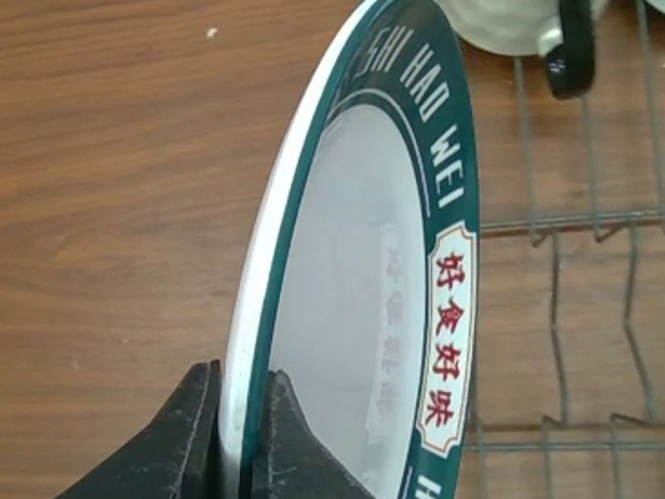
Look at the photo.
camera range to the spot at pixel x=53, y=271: 16.7 inches.
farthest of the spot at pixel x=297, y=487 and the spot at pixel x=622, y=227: The spot at pixel x=622, y=227.
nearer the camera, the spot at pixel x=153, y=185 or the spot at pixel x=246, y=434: The spot at pixel x=246, y=434.
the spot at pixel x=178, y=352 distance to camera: 15.8 inches.
